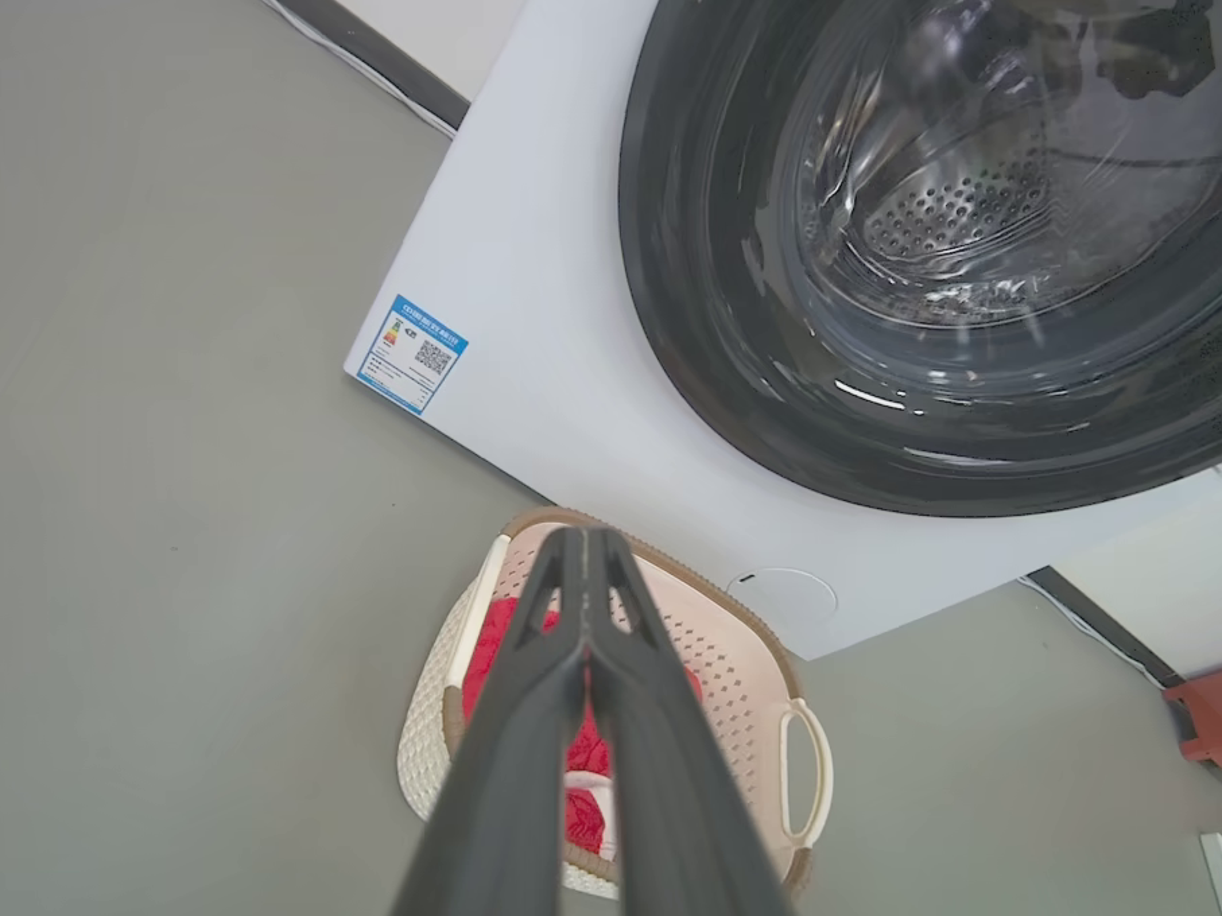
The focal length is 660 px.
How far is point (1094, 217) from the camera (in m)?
0.419
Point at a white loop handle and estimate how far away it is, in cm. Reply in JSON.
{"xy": [796, 709], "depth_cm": 52.4}
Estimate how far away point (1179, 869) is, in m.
0.975
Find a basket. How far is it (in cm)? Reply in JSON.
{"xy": [725, 641], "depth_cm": 57.0}
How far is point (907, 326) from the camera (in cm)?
48.9
